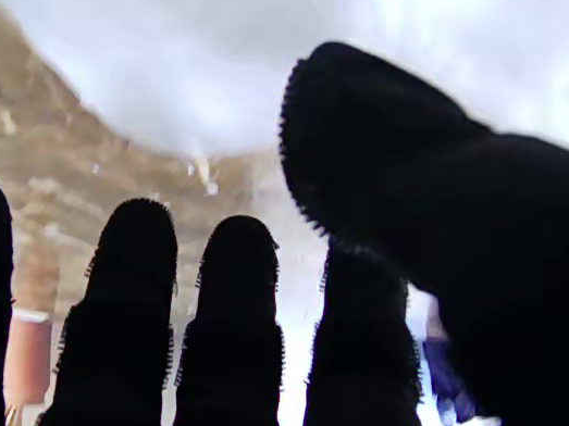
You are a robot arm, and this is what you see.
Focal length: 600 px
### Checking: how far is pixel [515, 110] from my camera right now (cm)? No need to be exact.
17 cm

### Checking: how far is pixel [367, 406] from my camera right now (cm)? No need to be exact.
9 cm

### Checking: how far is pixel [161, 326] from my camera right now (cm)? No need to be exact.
10 cm

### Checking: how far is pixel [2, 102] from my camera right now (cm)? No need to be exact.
16 cm

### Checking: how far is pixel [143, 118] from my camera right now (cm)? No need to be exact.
17 cm

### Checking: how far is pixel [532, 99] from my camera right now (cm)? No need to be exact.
17 cm

